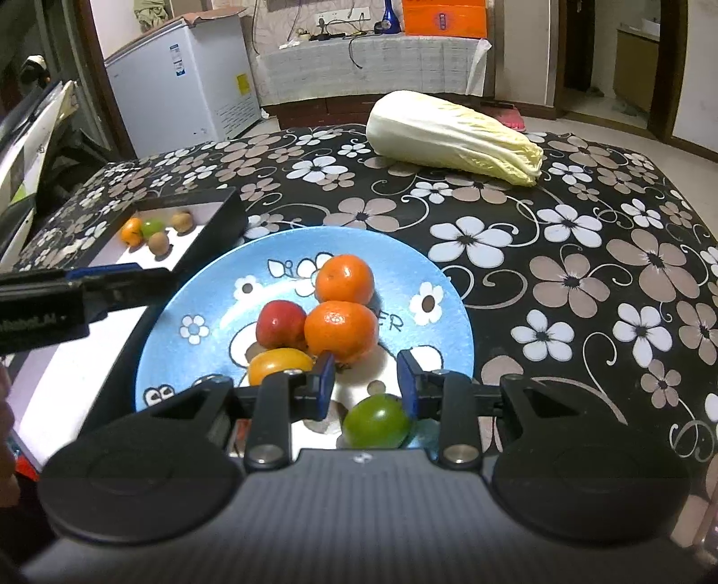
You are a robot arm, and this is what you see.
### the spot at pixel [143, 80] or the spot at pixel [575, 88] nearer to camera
the spot at pixel [143, 80]

